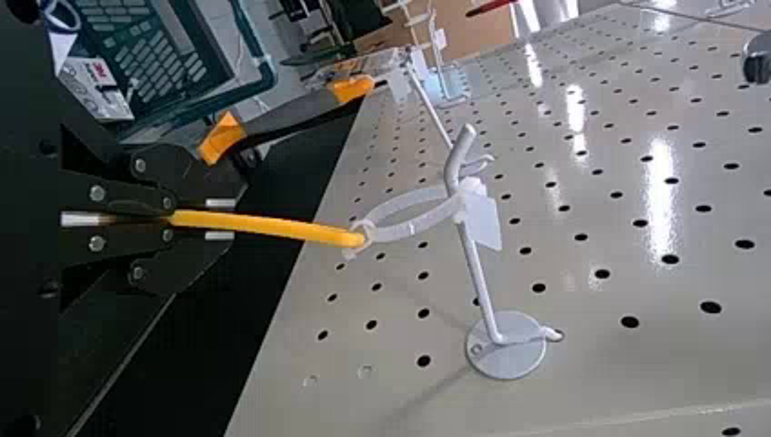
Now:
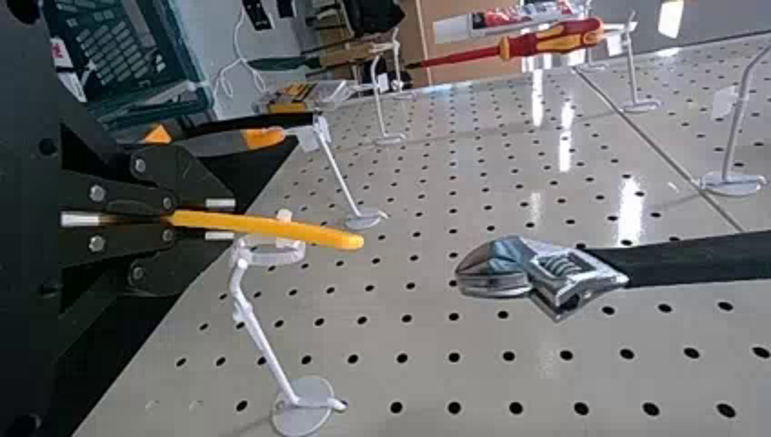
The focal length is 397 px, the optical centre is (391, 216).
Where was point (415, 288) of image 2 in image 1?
[571, 209]
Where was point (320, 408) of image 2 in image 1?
[532, 341]
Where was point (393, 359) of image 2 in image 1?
[590, 277]
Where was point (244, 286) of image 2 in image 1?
[363, 251]
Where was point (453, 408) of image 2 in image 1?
[708, 308]
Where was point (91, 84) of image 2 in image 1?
[135, 103]
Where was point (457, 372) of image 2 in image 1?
[686, 272]
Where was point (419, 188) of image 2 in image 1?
[513, 129]
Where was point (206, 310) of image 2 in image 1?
[324, 283]
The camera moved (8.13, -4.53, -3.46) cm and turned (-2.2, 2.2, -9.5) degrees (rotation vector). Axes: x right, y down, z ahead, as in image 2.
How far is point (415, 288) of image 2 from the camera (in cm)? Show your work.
In image 1: (571, 209)
Lens distortion: small
Corrected for the turn = (571, 209) rotated by (2.2, -2.2, 9.5) degrees = (553, 222)
Disparity in x = 553 - 415 = 138 px
Pixels from centre = 553 - 391 = 162 px
Depth = (focal length * move right - pixels from centre * move ahead) / disparity = (397 * 8.13 - 162 * (-3.46)) / 138 = (3227.61 - (-560.52)) / 138 = 3788.13 / 138 = 27.5 cm
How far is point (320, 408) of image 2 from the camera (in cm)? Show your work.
In image 1: (532, 341)
Lens distortion: small
Corrected for the turn = (532, 341) rotated by (2.2, -2.2, 9.5) degrees = (493, 343)
Disparity in x = 493 - 320 = 173 px
Pixels from centre = 493 - 391 = 102 px
Depth = (focal length * move right - pixels from centre * move ahead) / disparity = (397 * 8.13 - 102 * (-3.46)) / 173 = (3227.61 - (-352.92)) / 173 = 3580.53 / 173 = 20.7 cm
